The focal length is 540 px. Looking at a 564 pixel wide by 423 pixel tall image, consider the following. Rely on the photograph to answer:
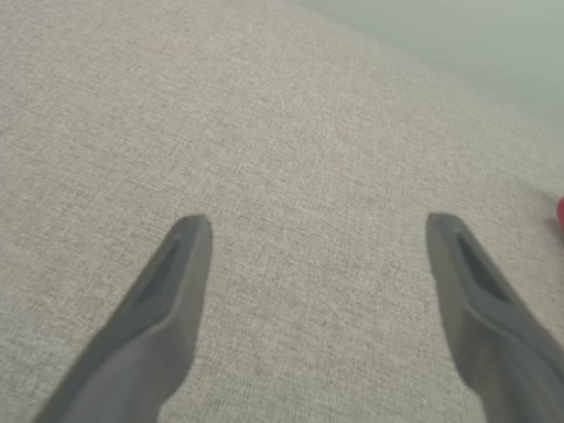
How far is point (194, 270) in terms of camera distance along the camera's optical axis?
0.093m

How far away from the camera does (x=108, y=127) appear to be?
0.241m

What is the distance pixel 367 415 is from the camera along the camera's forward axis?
18.2 centimetres

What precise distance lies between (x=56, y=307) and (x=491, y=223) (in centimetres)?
20.8

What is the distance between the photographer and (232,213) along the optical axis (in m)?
0.226

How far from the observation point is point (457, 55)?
2.335 ft

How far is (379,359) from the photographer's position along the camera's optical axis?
0.198 m

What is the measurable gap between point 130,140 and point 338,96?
0.139 metres

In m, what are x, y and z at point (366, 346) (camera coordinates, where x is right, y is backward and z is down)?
(0.031, -0.200, 0.050)

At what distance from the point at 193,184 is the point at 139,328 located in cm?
15.8

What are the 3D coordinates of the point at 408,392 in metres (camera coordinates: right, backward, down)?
(0.045, -0.192, 0.064)

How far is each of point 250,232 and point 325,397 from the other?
0.071 meters

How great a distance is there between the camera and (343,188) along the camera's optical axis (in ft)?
0.851

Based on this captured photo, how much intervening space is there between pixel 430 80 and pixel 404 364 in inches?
10.50

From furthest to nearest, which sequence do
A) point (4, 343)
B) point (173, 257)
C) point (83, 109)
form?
point (83, 109) → point (4, 343) → point (173, 257)

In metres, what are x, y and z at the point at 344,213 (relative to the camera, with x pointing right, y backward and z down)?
(0.028, -0.247, 0.001)

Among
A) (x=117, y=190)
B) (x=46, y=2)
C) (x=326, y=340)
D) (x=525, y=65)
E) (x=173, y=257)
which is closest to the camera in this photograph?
(x=173, y=257)

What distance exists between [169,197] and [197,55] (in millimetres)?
121

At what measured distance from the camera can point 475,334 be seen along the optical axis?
0.079 meters

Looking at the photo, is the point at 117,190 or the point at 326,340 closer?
the point at 326,340

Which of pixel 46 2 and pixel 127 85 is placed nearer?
pixel 127 85

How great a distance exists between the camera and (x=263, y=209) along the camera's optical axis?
0.764 ft

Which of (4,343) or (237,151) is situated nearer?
(4,343)
